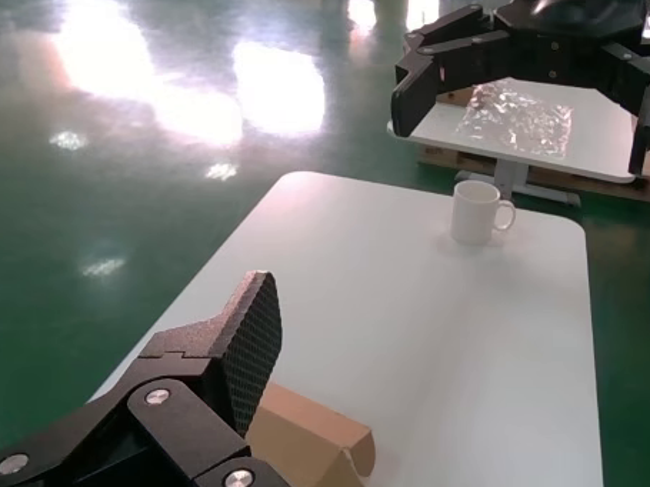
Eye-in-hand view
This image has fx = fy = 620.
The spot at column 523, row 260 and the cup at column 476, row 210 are 4.6 inches apart.
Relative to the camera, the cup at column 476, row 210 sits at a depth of 40.1 inches.
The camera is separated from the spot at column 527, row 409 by 28.8 inches.
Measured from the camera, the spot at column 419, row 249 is 41.0 inches away.
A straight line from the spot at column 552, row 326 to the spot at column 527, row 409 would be 6.9 inches long.
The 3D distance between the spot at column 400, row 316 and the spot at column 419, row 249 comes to 7.3 inches.
